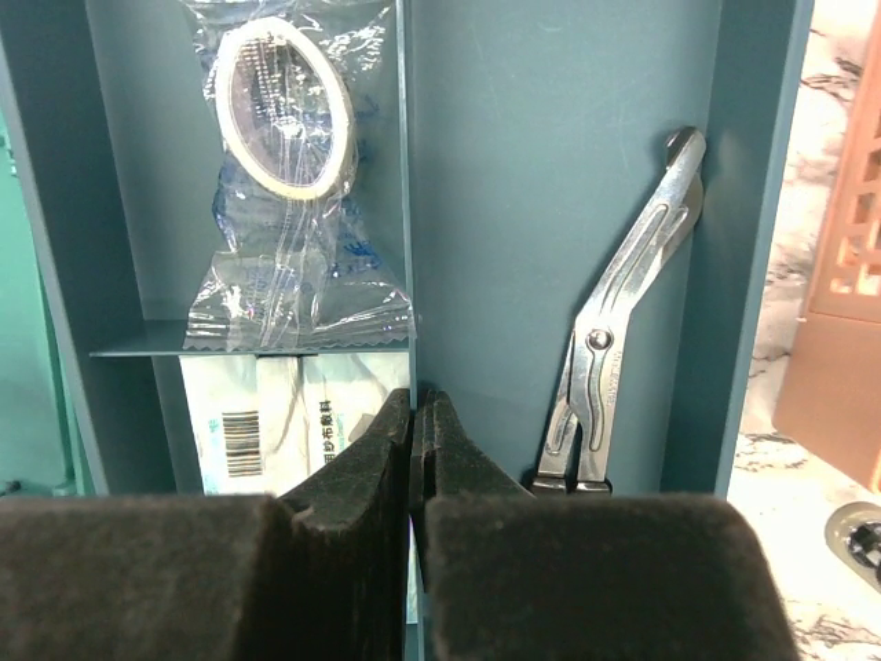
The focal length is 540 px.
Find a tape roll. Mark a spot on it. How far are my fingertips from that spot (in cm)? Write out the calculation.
Where the fingertips would meet: at (418, 399), depth ≈ 14.9 cm
Tape roll: at (273, 28), depth ≈ 12.4 cm
Ahead = object depth - fingertip depth = 12.4 - 14.9 = -2.5 cm
Right of the fingertips ≈ -3.3 cm
Down from the fingertips ≈ -8.9 cm
Straight-line distance = √(ahead² + right² + down²) = √((-2.5)² + (-3.3)² + (-8.9)²) = 9.8 cm
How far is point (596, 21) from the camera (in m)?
0.132
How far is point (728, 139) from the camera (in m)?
0.132
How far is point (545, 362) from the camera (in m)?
0.160
